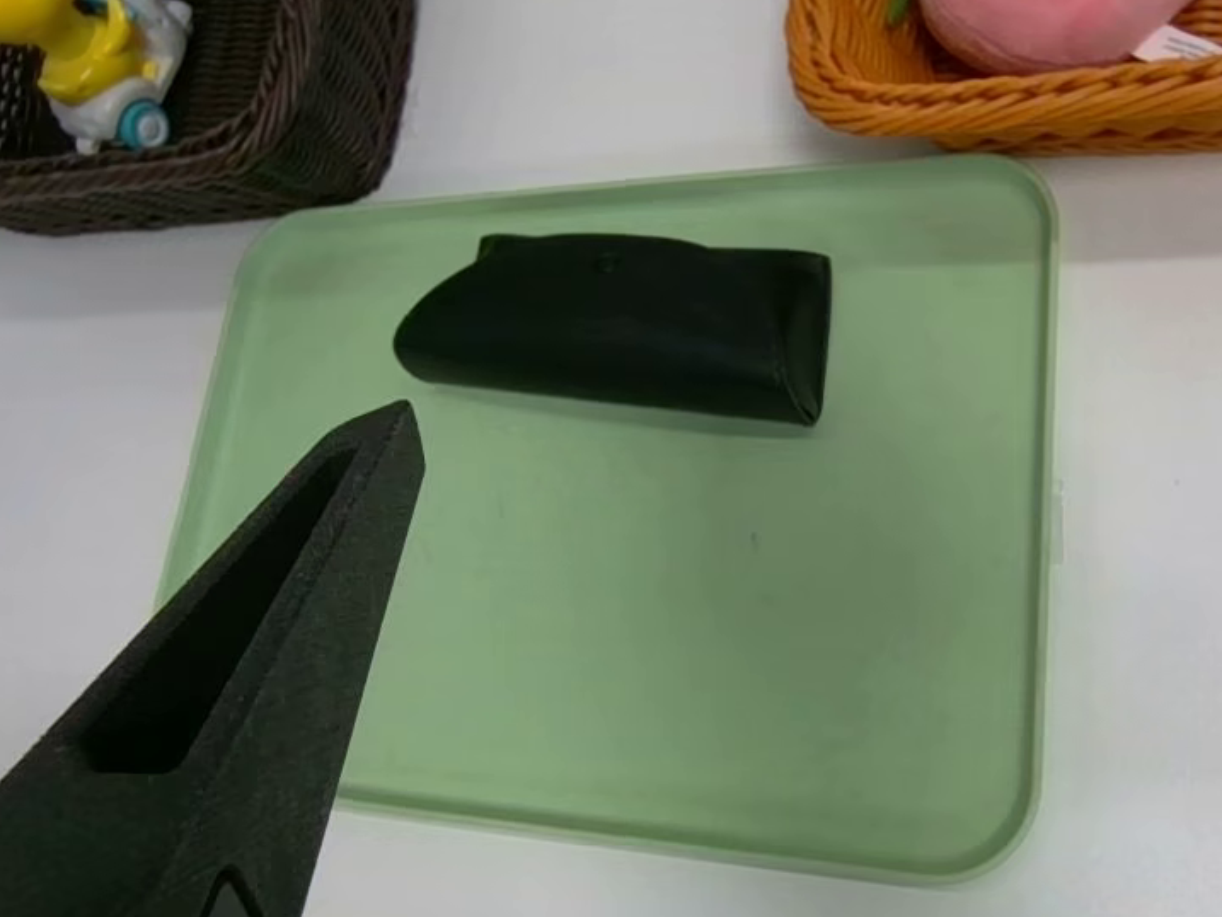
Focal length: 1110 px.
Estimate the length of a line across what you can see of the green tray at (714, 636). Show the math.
Physical span ~ 27.3 cm
Edges: (602, 839), (613, 186)
Apparent span = sqrt((613 - 602)**2 + (839 - 186)**2) = 653 px
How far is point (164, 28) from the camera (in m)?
0.56
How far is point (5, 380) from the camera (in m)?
0.58
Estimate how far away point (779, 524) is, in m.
0.42
